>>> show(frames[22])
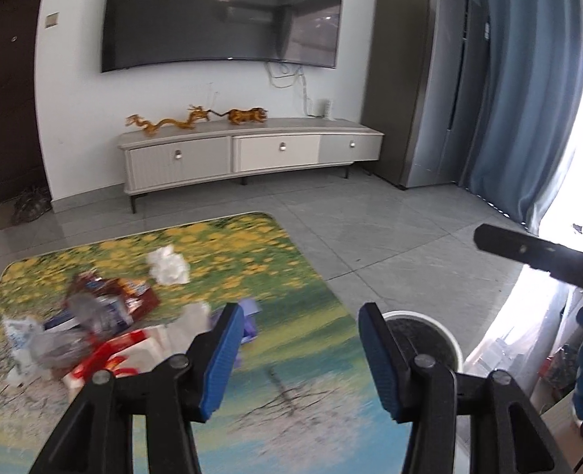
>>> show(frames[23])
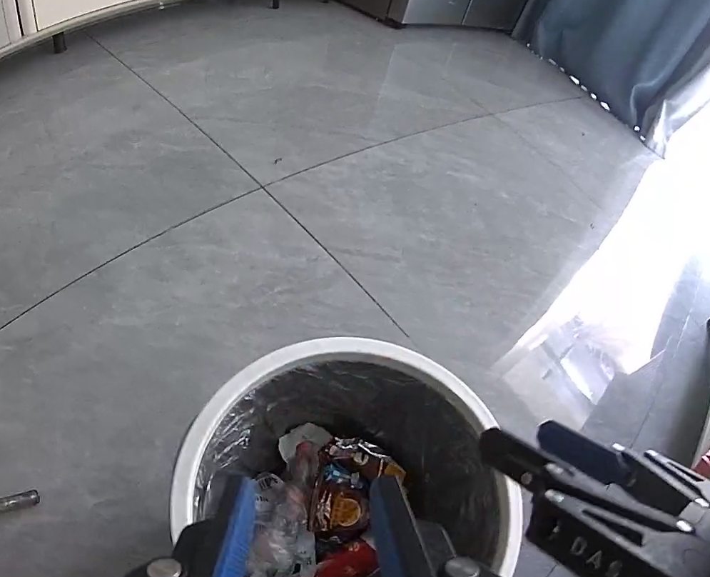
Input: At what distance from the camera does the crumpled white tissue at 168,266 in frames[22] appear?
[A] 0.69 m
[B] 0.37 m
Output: [B]
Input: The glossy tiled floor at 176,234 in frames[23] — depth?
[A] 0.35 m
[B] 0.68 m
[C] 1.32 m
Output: [B]
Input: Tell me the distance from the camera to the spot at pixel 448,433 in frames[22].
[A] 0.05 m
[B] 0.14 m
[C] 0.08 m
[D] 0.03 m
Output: [A]
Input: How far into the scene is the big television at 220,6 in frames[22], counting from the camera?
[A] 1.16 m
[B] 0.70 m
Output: [A]
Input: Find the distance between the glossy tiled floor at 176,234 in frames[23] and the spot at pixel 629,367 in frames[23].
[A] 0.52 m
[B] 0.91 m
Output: [B]
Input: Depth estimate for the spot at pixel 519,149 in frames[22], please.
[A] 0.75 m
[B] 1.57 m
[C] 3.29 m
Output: [B]
